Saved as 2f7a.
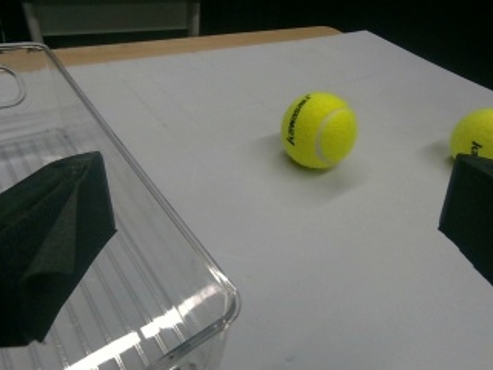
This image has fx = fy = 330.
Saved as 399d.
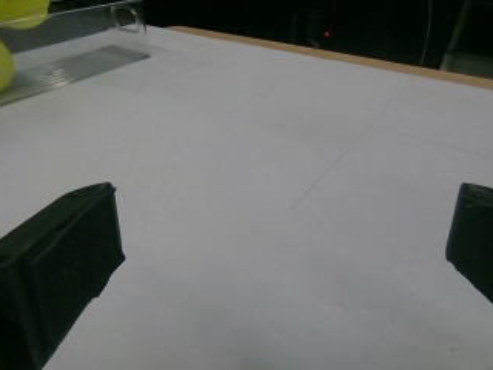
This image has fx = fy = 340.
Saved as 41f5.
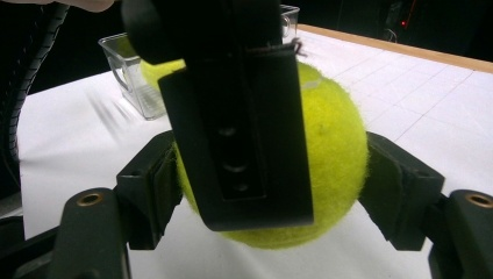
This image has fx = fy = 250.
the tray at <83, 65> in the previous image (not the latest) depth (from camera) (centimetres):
39.2
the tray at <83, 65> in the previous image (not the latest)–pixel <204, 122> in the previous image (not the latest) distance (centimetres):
19.4
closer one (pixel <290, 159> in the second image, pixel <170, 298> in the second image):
pixel <170, 298> in the second image
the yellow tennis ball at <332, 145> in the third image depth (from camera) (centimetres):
5.5
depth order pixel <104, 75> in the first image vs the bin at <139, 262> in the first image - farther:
pixel <104, 75> in the first image
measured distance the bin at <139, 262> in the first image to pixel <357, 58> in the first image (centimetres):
50.8
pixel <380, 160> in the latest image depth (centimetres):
7.7
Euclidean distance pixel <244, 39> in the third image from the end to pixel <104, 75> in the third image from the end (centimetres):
28.6
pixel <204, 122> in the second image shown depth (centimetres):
30.3
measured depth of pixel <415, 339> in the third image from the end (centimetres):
19.2
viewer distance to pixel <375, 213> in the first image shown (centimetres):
27.1
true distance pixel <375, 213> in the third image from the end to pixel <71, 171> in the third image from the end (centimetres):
24.5
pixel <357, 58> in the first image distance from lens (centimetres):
55.7
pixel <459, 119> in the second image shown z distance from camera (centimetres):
30.0
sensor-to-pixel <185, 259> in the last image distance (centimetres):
15.6
